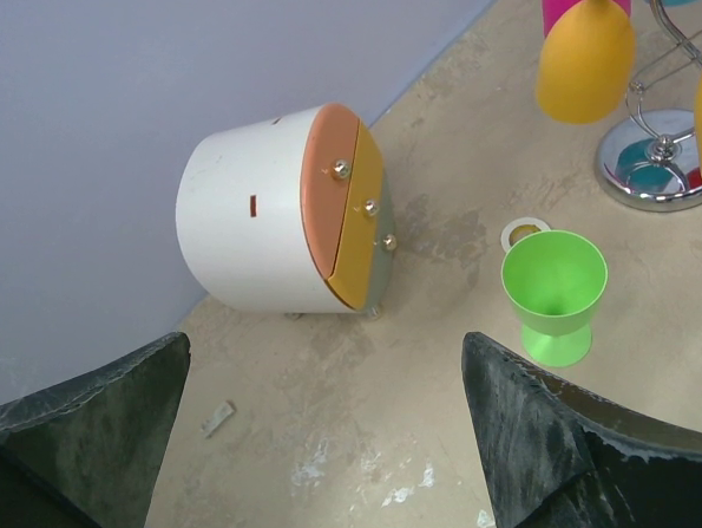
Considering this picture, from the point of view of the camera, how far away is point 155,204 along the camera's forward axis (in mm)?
646

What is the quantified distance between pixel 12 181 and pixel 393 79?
592 mm

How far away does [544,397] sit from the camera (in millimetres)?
91

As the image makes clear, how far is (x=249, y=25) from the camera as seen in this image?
605 mm

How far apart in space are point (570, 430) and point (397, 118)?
0.764 metres

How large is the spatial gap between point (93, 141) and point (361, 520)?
54.8cm

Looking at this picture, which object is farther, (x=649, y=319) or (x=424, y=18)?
(x=424, y=18)

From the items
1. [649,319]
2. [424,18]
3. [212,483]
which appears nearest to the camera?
[649,319]

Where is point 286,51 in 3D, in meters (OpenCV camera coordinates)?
(-0.093, -0.305, 0.657)

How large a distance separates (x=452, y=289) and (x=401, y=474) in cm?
23.3

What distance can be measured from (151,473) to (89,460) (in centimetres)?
3.3

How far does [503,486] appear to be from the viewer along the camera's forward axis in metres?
0.110

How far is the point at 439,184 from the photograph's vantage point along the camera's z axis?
2.255ft

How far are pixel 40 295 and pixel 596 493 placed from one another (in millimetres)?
701

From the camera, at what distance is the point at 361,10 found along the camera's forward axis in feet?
2.295

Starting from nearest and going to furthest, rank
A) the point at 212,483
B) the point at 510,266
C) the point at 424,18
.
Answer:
the point at 510,266 < the point at 212,483 < the point at 424,18

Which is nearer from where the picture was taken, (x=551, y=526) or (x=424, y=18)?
(x=551, y=526)

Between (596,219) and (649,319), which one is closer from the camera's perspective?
(649,319)

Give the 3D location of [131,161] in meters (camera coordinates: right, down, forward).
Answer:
(-0.287, -0.134, 0.596)

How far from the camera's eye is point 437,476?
504 millimetres

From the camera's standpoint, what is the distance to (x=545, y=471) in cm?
8.8

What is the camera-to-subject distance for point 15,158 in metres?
0.514

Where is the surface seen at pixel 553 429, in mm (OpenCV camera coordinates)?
(38, 31, 84)
